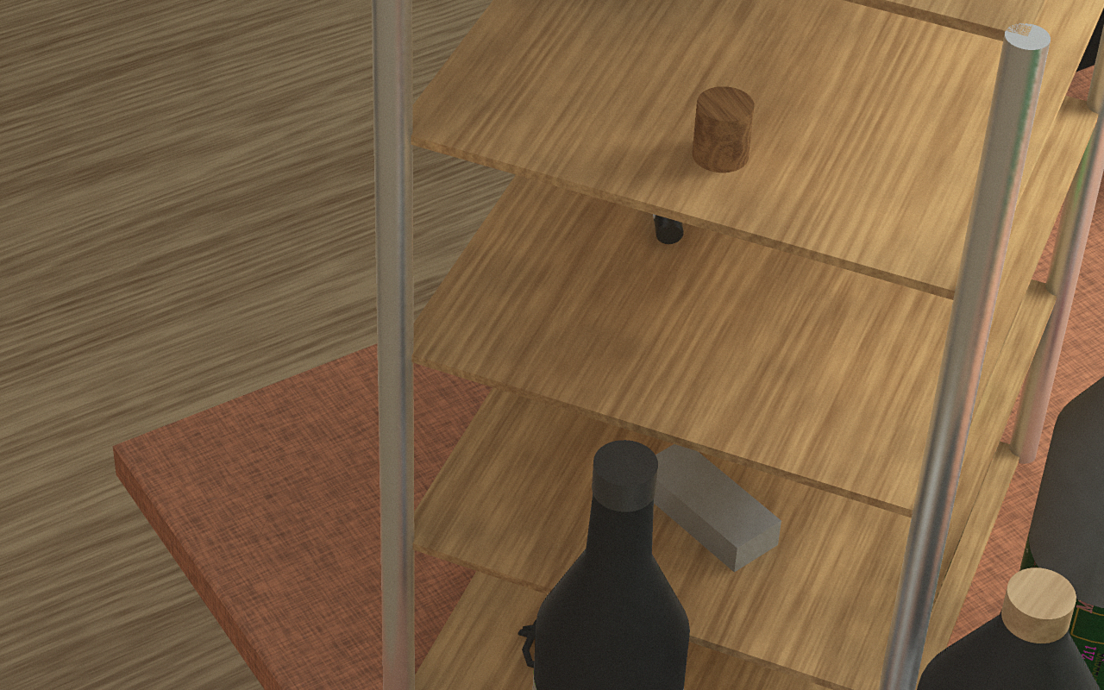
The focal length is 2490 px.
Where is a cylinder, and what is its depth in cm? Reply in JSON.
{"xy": [723, 129], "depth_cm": 110.9}
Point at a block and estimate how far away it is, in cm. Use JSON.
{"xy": [713, 508], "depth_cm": 132.3}
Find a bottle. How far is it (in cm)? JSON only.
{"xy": [614, 592], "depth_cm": 118.1}
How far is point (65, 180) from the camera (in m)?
2.794
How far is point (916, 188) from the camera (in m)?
1.122
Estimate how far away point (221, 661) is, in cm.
228.9
